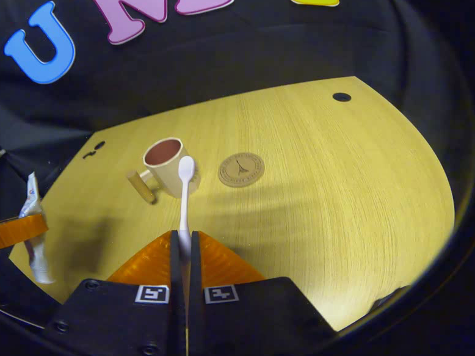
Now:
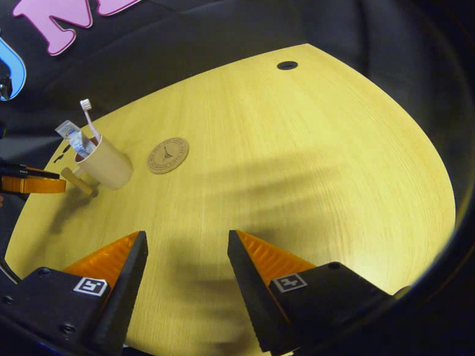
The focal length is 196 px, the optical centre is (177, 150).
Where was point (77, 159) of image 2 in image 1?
[151, 161]
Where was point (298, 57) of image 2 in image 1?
[350, 90]
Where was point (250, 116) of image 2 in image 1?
[319, 141]
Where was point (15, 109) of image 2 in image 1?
[48, 95]
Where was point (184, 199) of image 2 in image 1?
[268, 214]
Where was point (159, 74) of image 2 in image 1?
[218, 84]
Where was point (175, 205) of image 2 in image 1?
[260, 220]
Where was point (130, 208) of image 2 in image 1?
[204, 220]
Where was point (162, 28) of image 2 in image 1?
[235, 39]
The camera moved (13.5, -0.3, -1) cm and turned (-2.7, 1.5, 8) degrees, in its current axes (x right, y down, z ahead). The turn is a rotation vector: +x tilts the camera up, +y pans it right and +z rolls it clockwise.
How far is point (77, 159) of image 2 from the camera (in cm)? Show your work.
In image 1: (151, 161)
Lens distortion: too large to triangulate
Estimated depth: about 34.8 cm
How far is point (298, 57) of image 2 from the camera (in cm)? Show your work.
In image 1: (350, 90)
Lens distortion: too large to triangulate
Estimated depth: about 38.7 cm
